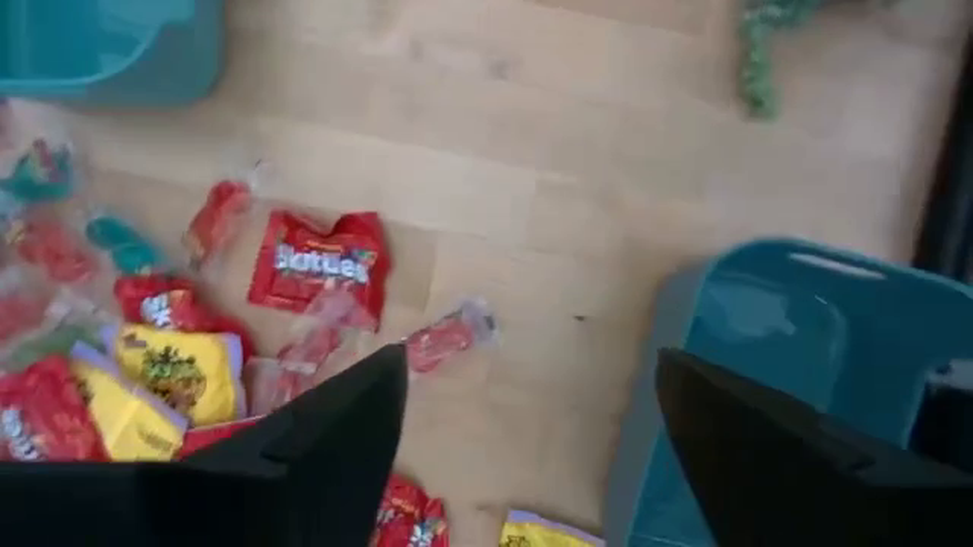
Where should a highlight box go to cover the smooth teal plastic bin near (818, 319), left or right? right
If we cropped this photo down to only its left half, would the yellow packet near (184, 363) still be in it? yes
